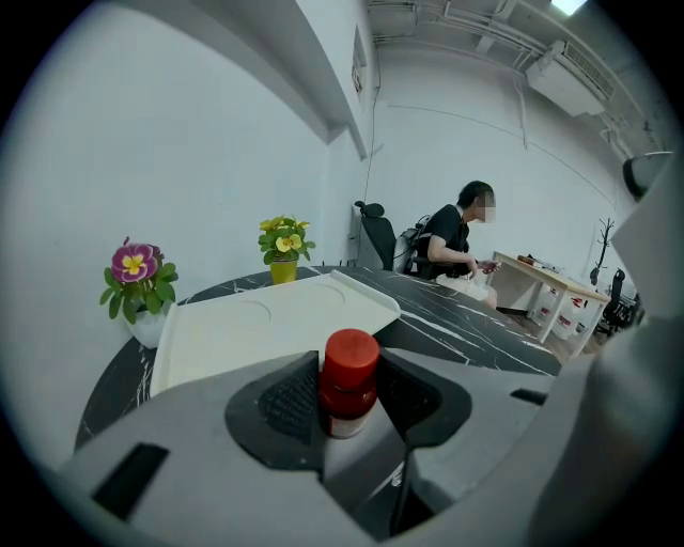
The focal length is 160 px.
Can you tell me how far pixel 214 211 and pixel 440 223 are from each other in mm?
1053

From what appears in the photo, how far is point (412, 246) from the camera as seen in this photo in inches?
47.75

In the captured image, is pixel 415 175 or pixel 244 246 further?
pixel 415 175

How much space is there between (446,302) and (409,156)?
1.67 metres

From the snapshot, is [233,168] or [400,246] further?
[400,246]

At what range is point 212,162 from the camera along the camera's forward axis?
0.27 metres

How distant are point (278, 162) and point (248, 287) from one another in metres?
0.46

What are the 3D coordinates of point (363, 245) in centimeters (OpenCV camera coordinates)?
(21.6, -28.1, 163.7)

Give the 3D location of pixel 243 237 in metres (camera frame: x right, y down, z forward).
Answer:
(-0.296, -0.103, 0.430)

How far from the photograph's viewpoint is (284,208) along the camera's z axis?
611mm

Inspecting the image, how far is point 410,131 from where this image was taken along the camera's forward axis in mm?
1269

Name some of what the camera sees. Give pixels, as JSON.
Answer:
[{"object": "small bottle", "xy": [350, 386]}]

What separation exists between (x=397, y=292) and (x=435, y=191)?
1595mm

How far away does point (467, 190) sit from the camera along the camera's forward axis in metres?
0.77

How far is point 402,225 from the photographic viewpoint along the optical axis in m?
1.65

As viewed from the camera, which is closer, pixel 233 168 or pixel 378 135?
pixel 233 168

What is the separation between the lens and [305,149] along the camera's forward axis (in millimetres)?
644

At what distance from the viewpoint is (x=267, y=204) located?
506mm
